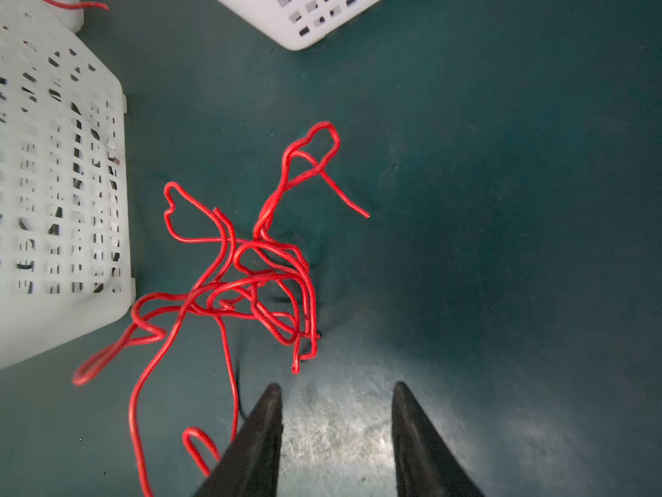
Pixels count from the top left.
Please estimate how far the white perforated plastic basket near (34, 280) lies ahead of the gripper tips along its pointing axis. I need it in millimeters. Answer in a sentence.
The white perforated plastic basket near (34, 280) lies ahead of the gripper tips, along the gripper axis, by 59 millimetres.
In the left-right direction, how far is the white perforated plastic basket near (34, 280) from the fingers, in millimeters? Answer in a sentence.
The left/right displacement of the white perforated plastic basket near (34, 280) relative to the tool tip is 154 millimetres to the left.
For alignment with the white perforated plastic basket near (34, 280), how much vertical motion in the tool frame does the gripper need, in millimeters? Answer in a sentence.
The end-effector-frame vertical offset from the gripper line to the white perforated plastic basket near (34, 280) comes out to 5 millimetres up.
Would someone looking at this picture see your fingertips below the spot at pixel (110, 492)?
No.
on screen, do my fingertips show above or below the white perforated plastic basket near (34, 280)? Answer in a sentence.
The fingertips appear below the white perforated plastic basket near (34, 280) in the frame.
